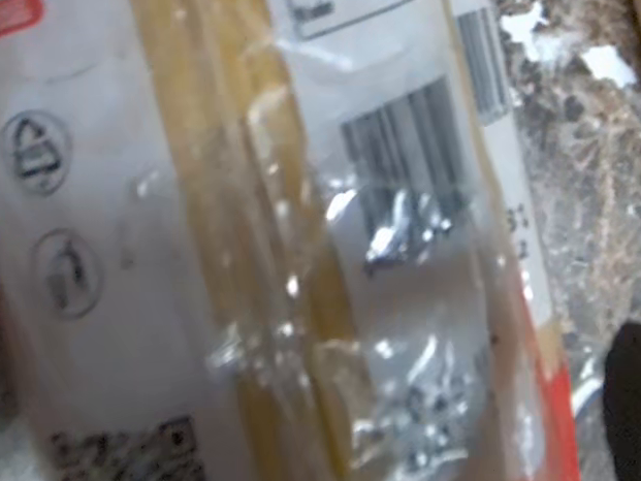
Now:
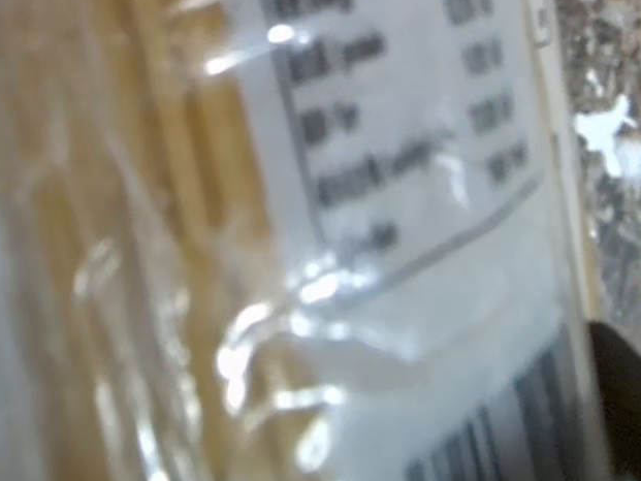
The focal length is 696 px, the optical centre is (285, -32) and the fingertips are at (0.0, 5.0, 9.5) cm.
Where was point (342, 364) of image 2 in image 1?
[304, 68]
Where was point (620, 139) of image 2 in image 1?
[537, 34]
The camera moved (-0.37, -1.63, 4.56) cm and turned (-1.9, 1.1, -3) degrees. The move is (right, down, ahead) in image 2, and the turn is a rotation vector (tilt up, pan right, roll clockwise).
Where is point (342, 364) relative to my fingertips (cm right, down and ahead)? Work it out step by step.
In image 1: (304, 68)
Lens distortion: small
With the camera's turn undone = (304, 68) rotated by (1.9, -1.1, 3) degrees = (286, 45)
Parallax in y = 45 - 364 = -319 px
Pixels from centre = 45 - (-32) = 77 px
Depth = (focal length · move down - pixels from centre · move ahead) / parallax = (696 · (-1.63) - 77 · 4.56) / (-319) = (-1134.48 - 351.12) / (-319) = -1485.6 / (-319) = 4.7 cm
Right of the camera = (x - centre x) · depth / focal length = (342 - 285) · 4.7 / 696 = 0.4 cm
Down from the camera = (y - centre y) · depth / focal length = (364 - (-32)) · 4.7 / 696 = 2.7 cm
From the fingertips = (right, down, depth) - fingertips = (0.4, 2.7, 4.7) - (0.0, 5.0, 9.5) = (0.4, -2.3, -4.8) cm
If I closed now, would that point be between the fingertips? no
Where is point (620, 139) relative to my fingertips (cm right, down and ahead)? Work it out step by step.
In image 1: (537, 34)
Lens distortion: small
With the camera's turn undone = (537, 34) rotated by (1.9, -1.1, 3) degrees = (518, 23)
Parallax in y = 23 - 139 = -116 px
Pixels from centre = 23 - (-32) = 55 px
Depth = (focal length · move down - pixels from centre · move ahead) / parallax = (696 · (-1.63) - 55 · 4.56) / (-116) = (-1134.48 - 250.8) / (-116) = -1385.28 / (-116) = 11.9 cm
Right of the camera = (x - centre x) · depth / focal length = (620 - 285) · 11.9 / 696 = 5.7 cm
Down from the camera = (y - centre y) · depth / focal length = (139 - (-32)) · 11.9 / 696 = 2.9 cm
From the fingertips = (right, down, depth) - fingertips = (5.7, 2.9, 11.9) - (0.0, 5.0, 9.5) = (5.7, -2.1, 2.4) cm
If I closed now, would that point be between the fingertips? no
